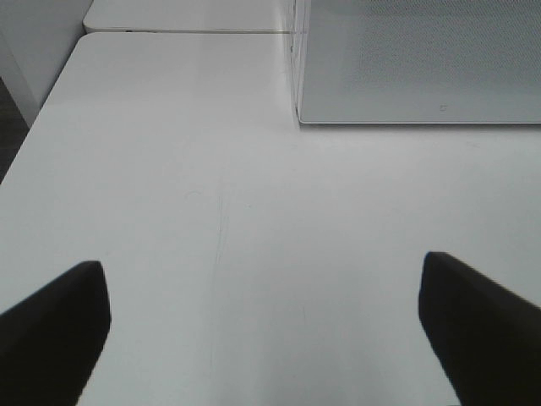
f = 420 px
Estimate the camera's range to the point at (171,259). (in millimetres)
406 millimetres
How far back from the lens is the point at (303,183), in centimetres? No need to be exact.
47 centimetres
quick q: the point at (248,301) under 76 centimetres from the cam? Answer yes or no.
yes
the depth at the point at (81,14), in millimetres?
706 millimetres
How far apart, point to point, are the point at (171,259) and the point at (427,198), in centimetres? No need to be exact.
28 centimetres
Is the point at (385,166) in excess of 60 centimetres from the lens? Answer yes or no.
no
